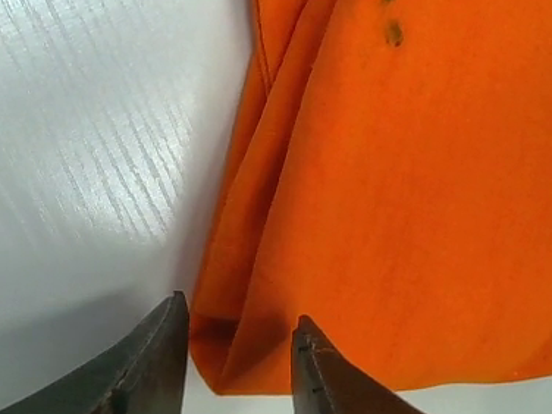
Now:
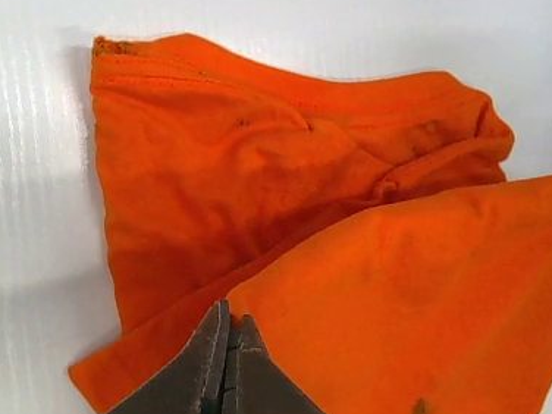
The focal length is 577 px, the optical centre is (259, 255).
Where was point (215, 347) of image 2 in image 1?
on the gripper
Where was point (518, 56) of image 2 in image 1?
out of view
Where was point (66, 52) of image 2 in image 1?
out of view
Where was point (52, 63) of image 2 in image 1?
out of view
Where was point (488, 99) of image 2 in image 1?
out of view
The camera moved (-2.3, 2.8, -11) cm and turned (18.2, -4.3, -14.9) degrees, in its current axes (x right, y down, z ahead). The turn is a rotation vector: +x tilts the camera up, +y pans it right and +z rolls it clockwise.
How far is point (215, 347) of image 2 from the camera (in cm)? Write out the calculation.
Same point in image 1: it moves with the camera, so can't triangulate
Depth ≈ 11.7 cm
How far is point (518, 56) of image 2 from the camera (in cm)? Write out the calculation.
Same point in image 1: out of view, so can't triangulate
Depth ≈ 31.9 cm
